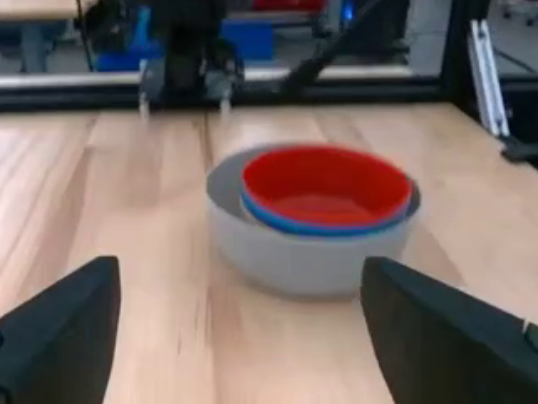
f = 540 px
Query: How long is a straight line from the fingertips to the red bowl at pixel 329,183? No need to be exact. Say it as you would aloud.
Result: Thirty-four centimetres
